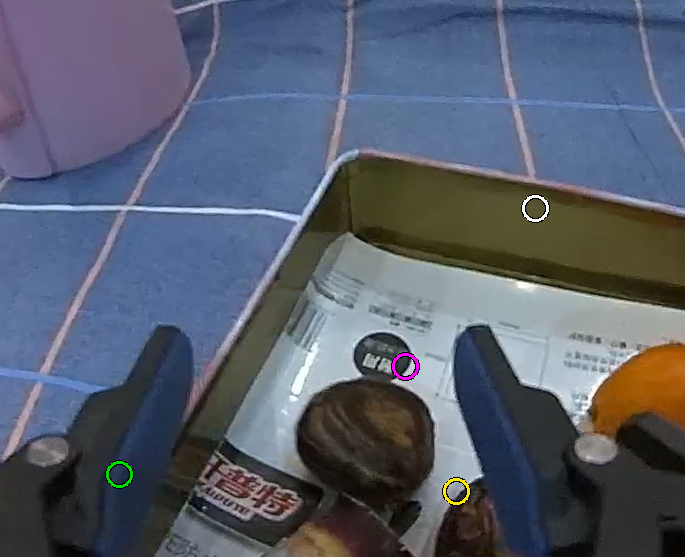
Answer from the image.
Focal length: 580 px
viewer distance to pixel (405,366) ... 0.187m
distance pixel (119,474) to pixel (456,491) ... 0.109m
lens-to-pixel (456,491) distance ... 0.158m
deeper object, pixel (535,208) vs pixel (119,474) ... pixel (535,208)
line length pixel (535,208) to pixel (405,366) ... 0.067m
